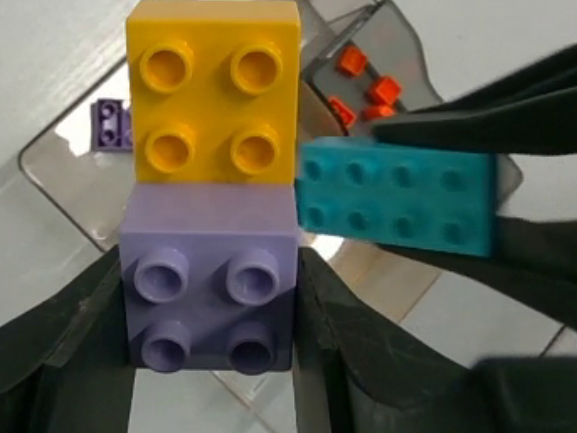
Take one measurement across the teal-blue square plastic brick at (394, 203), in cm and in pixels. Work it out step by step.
True size ≈ 3.2 cm
Opposite edges: (390, 243), (402, 146)
Size in pixels = √((402 - 390)² + (243 - 146)²) = 98 px
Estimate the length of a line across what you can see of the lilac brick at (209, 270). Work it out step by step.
True size ≈ 3.6 cm
Opposite edges: (209, 184), (209, 368)
Size in pixels = 368 - 184 = 184 px
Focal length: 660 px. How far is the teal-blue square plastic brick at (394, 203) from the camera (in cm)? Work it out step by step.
Depth = focal length × true size / size in pixels = 660 × 3.2 / 98 = 21.6 cm
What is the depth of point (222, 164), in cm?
12.9
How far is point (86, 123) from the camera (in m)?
0.414
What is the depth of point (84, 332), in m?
0.095
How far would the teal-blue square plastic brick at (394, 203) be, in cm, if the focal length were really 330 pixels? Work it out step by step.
Depth = focal length × true size / size in pixels = 330 × 3.2 / 98 = 10.8 cm
